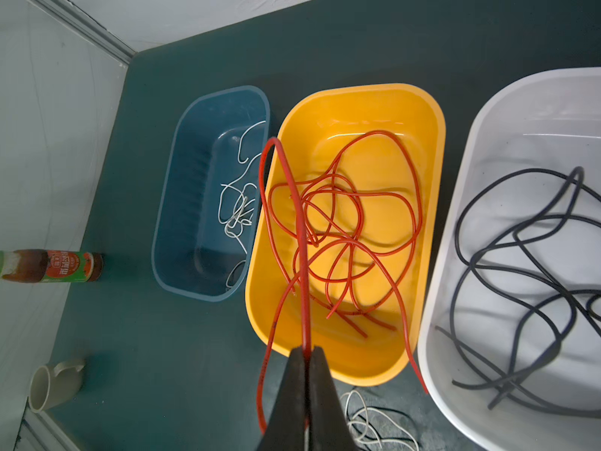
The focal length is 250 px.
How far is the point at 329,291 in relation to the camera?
29.1 centimetres

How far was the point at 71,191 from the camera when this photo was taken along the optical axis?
1.771ft

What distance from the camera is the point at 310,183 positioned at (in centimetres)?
31.6

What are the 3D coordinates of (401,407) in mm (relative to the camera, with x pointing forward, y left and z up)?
(245, -96, -163)

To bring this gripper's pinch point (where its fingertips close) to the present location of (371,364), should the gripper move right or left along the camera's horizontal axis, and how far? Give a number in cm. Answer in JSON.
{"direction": "right", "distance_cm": 6.0}

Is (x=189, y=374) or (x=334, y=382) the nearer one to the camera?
(x=334, y=382)

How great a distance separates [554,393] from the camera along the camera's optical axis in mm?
200

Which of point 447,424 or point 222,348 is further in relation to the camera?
point 222,348

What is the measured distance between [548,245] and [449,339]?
4.41 inches

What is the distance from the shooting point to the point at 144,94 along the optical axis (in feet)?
1.83

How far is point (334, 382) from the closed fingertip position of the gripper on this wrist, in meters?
0.21

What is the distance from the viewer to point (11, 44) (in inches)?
17.48

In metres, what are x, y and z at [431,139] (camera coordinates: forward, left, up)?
(0.244, -0.127, 0.078)

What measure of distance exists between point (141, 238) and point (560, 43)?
0.62 m

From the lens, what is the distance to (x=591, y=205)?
208 mm

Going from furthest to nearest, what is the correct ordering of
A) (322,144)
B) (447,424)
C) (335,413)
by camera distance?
(322,144) → (447,424) → (335,413)

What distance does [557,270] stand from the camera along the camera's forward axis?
21.1 cm

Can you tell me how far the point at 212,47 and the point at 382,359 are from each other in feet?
1.83

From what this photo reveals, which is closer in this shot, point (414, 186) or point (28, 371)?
point (414, 186)

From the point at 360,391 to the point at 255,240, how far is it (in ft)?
0.59

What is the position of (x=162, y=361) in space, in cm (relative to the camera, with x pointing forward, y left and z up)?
(38.9, 21.0, -19.3)

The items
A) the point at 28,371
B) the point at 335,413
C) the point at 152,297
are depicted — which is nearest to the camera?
the point at 335,413

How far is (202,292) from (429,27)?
40.4 centimetres

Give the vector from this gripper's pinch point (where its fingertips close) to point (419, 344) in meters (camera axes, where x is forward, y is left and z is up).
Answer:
(0.094, -0.088, -0.034)

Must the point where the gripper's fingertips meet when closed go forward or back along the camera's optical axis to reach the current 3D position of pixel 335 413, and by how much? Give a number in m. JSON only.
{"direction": "back", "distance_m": 0.030}

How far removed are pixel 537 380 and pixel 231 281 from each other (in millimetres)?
328

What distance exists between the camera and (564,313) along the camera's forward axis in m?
0.20
